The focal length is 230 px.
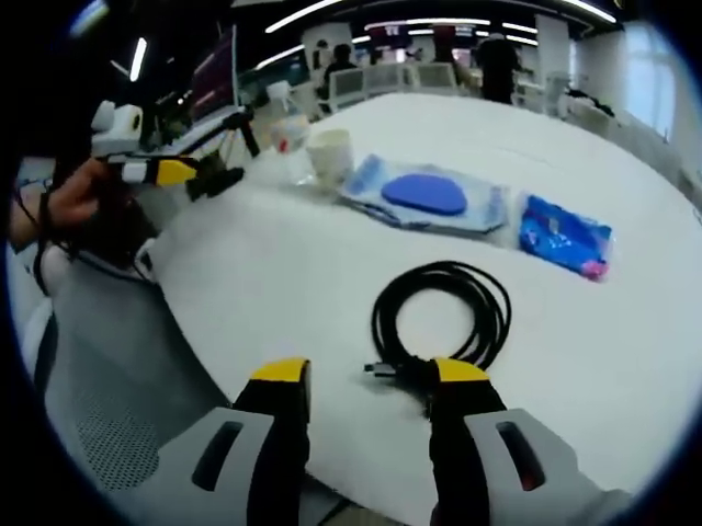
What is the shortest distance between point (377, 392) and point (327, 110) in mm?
2666

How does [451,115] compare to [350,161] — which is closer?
[350,161]

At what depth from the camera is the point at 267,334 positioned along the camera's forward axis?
186mm

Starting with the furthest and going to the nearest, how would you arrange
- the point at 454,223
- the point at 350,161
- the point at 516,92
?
the point at 516,92 → the point at 350,161 → the point at 454,223

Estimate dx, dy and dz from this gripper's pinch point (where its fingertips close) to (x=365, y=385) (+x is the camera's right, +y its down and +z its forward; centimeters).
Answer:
(-0.8, 3.5, 1.9)

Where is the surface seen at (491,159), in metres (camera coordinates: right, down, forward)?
(0.229, -0.171, 0.334)

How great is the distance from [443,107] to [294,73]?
392.5 cm

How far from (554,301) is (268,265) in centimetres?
29.4

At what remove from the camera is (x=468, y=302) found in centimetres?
17.5

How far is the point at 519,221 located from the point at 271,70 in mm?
4647

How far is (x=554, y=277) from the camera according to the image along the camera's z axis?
16.9cm

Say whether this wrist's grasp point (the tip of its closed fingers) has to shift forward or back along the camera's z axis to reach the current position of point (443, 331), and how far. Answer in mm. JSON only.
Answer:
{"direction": "forward", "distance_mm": 36}

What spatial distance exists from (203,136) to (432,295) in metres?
0.526

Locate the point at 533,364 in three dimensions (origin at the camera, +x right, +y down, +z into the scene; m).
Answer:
(0.131, 0.081, 0.126)

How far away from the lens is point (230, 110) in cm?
40.4

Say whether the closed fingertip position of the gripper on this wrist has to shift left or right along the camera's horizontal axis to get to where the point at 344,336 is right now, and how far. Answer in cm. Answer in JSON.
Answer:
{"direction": "left", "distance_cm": 2.4}

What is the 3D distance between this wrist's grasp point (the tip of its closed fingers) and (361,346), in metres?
0.044

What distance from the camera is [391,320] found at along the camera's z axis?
0.558 ft

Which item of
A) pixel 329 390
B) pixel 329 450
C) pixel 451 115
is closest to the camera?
pixel 329 450

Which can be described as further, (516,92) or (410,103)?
(516,92)

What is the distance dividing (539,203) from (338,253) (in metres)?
0.229

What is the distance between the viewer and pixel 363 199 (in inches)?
11.04

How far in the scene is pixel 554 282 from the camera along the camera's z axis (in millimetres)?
166

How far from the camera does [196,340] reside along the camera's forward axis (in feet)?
0.619

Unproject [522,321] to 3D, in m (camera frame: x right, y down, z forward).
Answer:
(0.132, 0.052, 0.151)

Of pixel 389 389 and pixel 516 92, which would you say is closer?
pixel 389 389

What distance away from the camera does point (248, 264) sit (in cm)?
25.3
